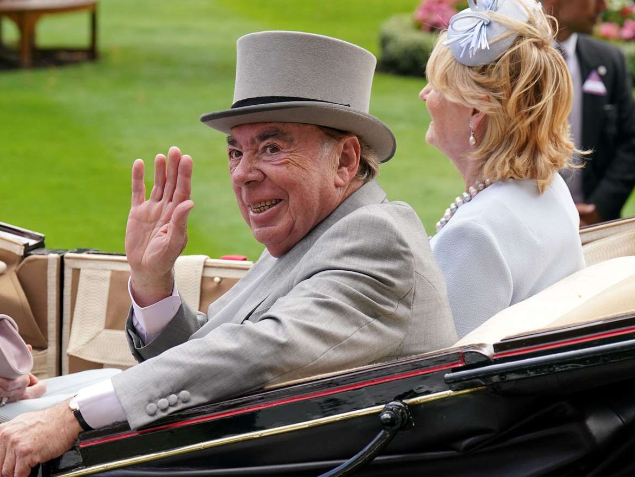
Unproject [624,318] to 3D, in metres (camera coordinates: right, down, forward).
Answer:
(0.51, 0.13, 3.40)

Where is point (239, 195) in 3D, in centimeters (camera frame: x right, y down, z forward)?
(-19, -10, 498)

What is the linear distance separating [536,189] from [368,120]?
93cm

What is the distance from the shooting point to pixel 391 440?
3799 millimetres

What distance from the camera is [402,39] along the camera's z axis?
25.6m

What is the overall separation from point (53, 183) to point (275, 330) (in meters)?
12.6

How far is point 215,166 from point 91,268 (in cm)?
1045

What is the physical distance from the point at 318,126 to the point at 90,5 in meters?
20.7

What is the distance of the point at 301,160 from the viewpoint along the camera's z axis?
4748 mm

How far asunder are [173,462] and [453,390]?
687mm

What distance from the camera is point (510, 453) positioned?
12.2 ft

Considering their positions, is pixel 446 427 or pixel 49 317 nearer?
pixel 446 427

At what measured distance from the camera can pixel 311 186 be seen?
15.6ft

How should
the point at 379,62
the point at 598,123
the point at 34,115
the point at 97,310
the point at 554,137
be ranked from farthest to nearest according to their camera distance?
the point at 379,62, the point at 34,115, the point at 598,123, the point at 97,310, the point at 554,137

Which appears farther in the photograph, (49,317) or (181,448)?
(49,317)

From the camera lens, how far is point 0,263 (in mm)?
7191

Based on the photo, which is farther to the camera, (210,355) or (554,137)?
(554,137)

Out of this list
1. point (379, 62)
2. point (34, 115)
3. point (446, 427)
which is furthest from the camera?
point (379, 62)

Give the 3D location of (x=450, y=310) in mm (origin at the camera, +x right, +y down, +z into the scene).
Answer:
(312, 168, 4829)

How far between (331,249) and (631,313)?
1113mm

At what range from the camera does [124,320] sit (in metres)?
7.07

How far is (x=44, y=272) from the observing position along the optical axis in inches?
284

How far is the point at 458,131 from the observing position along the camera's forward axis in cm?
576
